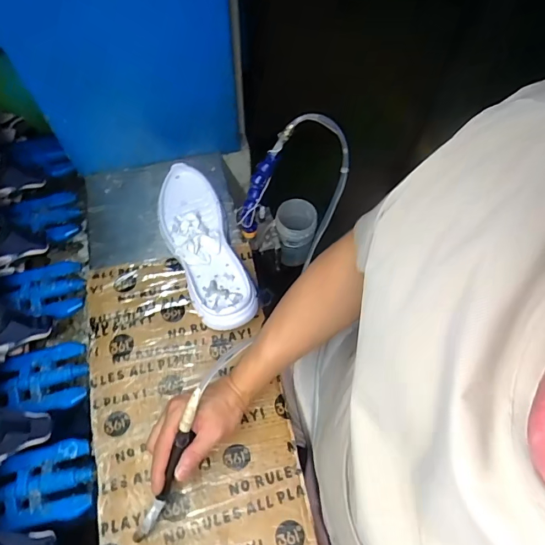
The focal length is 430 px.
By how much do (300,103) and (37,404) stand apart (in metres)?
1.171

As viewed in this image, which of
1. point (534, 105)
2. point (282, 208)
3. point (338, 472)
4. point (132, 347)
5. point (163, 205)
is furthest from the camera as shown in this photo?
point (282, 208)

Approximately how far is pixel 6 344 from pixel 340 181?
52.5 cm

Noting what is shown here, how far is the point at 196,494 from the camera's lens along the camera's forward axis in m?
0.521

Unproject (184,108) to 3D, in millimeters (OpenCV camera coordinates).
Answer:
(-152, -283, 746)

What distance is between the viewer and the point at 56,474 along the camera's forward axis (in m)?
0.565

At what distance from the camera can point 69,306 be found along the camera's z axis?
0.675 m

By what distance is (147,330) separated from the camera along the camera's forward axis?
2.018 ft

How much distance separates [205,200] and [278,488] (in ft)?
1.434

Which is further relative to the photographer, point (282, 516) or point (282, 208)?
point (282, 208)

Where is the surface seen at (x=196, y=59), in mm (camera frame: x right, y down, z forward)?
(-117, -327, 662)

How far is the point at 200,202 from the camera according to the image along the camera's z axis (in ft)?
2.318

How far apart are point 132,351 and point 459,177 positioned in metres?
0.490

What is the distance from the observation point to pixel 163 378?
585 millimetres

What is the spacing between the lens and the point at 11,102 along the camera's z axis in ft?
2.047

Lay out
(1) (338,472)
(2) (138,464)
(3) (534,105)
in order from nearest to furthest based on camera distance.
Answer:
(3) (534,105)
(1) (338,472)
(2) (138,464)

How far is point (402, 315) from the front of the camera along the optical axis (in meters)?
0.271

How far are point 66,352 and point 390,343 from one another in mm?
529

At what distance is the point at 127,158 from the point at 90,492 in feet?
1.905

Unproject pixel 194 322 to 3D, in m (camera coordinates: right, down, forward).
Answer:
(-0.113, 0.072, 0.621)

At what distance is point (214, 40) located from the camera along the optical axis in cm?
64.3

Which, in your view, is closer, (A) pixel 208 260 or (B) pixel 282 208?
(A) pixel 208 260

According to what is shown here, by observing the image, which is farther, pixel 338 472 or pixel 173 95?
pixel 173 95
